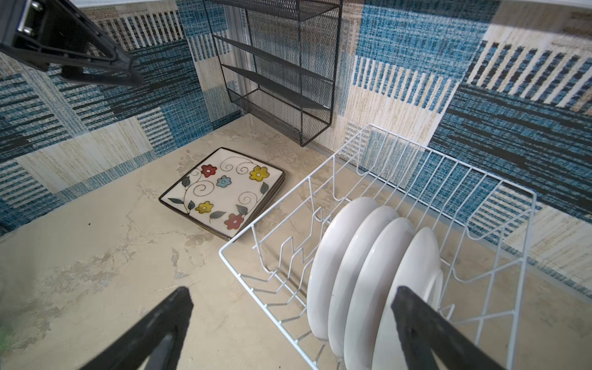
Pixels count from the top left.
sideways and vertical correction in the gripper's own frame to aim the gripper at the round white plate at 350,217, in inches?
Right 2.8 in, down 2.5 in
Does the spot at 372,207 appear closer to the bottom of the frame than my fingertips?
No
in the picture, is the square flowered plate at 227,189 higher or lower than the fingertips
Higher
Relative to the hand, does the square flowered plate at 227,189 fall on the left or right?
Left
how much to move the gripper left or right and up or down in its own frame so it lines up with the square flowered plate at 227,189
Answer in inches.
Left 6.3 in, down 5.8 in
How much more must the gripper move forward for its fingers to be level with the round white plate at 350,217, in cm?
15.2 cm
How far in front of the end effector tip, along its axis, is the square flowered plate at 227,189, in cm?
37.7 cm
